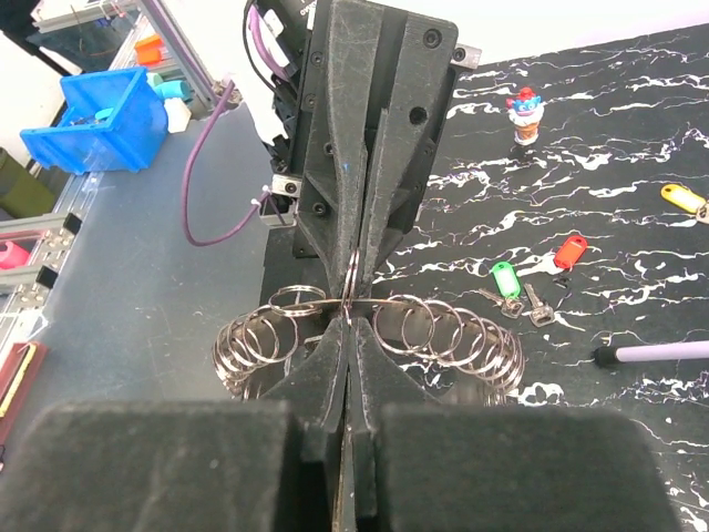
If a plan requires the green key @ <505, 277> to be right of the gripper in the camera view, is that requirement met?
yes

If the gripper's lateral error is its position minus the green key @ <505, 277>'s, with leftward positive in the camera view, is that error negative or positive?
positive

